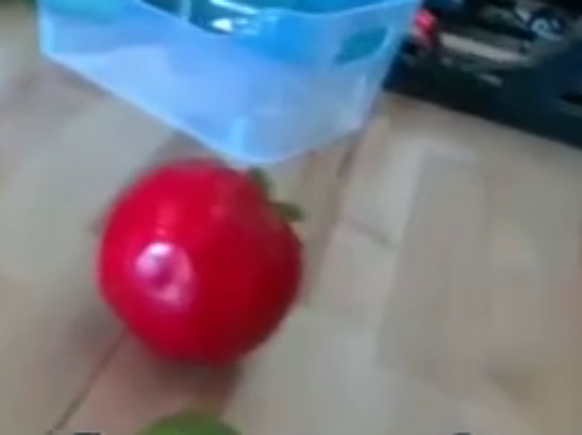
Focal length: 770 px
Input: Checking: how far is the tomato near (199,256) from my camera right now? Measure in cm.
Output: ~23.6 cm
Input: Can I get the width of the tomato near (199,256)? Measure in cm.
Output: ~6.1 cm
